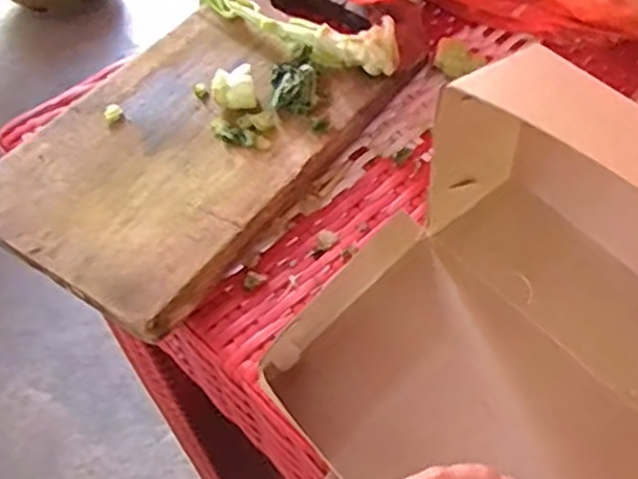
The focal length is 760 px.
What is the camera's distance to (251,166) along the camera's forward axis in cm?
42.8

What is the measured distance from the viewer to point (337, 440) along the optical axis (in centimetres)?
33.7

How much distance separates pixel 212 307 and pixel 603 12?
0.987ft

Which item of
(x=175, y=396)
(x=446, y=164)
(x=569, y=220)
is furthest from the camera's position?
(x=175, y=396)

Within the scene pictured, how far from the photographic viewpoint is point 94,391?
1.231m

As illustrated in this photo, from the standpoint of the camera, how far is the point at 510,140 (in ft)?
1.109

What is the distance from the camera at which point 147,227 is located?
1.327ft

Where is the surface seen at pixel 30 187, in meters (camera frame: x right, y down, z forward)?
(-0.154, -0.028, 0.426)

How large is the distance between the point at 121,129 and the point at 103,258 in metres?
0.089

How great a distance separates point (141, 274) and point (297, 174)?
97 mm

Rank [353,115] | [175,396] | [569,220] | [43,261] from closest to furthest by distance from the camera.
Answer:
1. [569,220]
2. [43,261]
3. [353,115]
4. [175,396]

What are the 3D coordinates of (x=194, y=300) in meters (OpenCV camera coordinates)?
(-0.061, 0.030, 0.387)

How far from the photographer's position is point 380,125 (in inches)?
18.25

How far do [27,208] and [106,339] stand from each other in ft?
2.959

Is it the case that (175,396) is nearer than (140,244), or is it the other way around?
(140,244)

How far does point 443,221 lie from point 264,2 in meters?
0.237

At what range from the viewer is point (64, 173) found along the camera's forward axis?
1.410ft

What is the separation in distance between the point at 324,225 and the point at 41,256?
0.145 meters

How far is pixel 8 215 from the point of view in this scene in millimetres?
418

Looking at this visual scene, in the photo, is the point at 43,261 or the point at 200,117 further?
the point at 200,117

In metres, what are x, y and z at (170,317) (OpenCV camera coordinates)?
(-0.071, 0.037, 0.379)

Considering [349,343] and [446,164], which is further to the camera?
[349,343]

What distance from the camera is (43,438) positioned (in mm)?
1204
